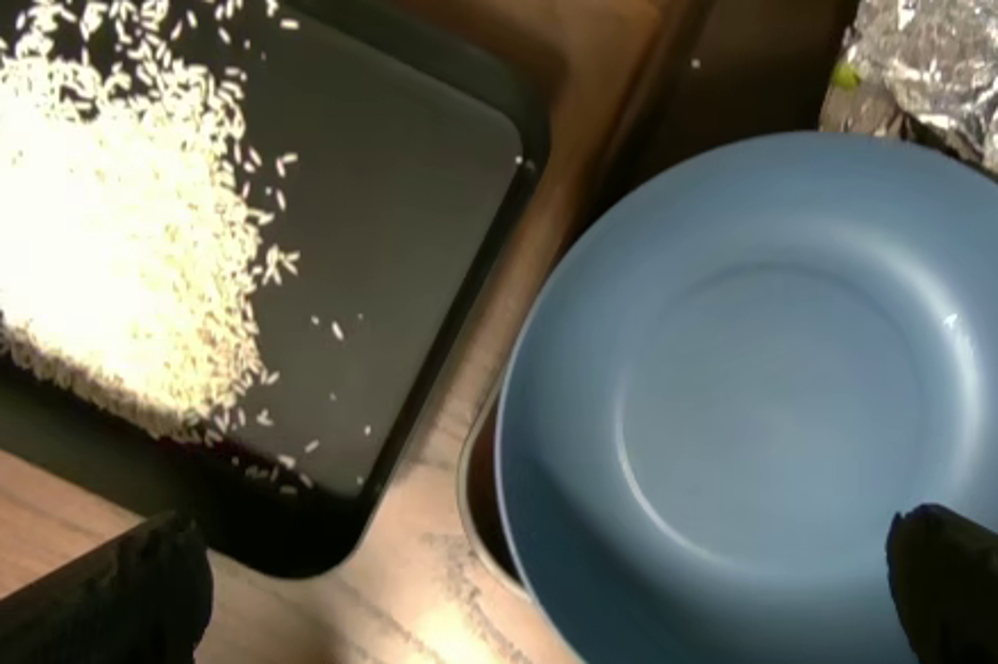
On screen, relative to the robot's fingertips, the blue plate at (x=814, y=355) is higher.
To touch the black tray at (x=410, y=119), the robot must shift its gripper 0.050 m to the left, 0.008 m up and 0.202 m forward.
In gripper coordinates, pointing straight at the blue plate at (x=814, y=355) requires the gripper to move down.
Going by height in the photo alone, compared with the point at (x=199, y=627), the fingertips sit higher.
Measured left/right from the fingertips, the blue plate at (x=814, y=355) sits 0.101 m to the right.
